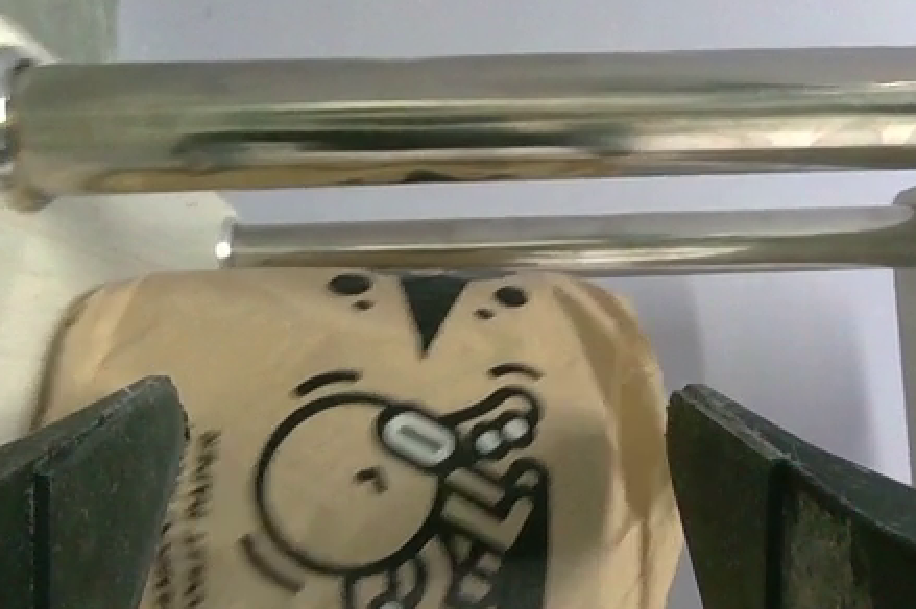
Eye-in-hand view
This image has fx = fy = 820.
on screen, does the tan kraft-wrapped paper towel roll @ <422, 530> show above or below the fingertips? below
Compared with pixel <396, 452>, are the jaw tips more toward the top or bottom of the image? top
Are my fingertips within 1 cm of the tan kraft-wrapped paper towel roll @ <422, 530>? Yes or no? no
